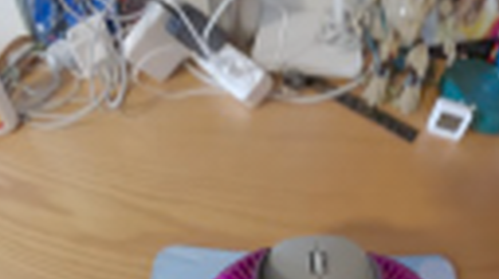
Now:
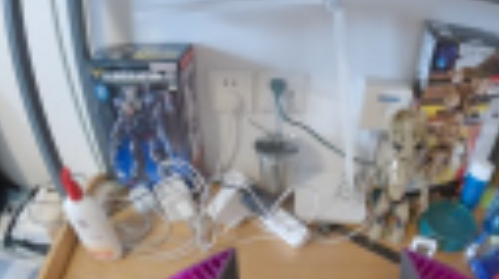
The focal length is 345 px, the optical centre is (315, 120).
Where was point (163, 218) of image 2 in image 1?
[75, 74]
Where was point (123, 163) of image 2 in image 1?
[41, 8]
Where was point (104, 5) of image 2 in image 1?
out of view
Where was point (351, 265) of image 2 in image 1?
[335, 137]
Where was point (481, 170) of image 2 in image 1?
out of view
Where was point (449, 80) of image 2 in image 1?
out of view
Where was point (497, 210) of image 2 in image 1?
out of view
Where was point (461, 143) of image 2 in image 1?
out of view
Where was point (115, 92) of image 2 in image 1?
out of view
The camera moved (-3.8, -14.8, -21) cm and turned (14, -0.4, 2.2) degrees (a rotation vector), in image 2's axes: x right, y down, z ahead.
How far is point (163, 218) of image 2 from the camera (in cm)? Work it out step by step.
Same point in image 1: (75, 74)
Lens distortion: too large to triangulate
Estimated depth: about 61.9 cm
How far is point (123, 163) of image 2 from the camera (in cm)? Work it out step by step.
Same point in image 1: (41, 8)
Lens distortion: too large to triangulate
Estimated depth: about 62.7 cm
